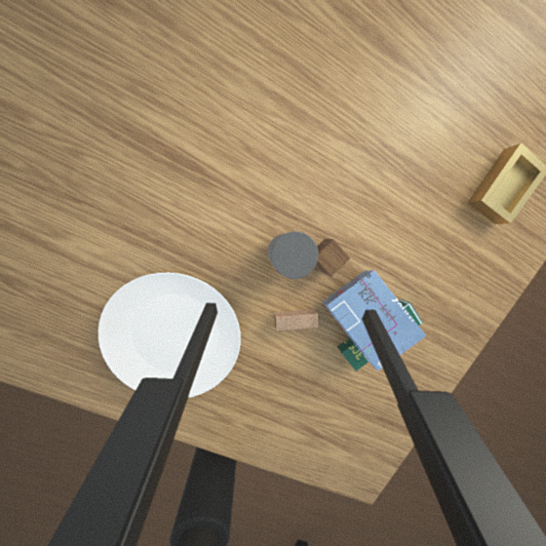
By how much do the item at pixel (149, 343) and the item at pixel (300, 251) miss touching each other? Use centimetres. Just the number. 7.3
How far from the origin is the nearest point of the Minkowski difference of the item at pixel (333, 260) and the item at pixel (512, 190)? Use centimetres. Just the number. 18.6
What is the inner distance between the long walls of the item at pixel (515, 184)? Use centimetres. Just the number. 3.7
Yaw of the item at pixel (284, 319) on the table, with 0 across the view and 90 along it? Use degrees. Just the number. 3
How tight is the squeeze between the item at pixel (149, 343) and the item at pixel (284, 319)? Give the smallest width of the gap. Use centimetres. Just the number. 4.6
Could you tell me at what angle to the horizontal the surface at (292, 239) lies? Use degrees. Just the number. 0
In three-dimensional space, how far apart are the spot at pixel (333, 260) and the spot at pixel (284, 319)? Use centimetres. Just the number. 9.5
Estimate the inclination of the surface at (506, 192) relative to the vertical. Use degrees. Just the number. 90
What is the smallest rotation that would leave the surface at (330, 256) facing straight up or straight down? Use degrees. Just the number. 0
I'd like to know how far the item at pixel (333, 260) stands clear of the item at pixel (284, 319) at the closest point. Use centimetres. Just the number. 5.1
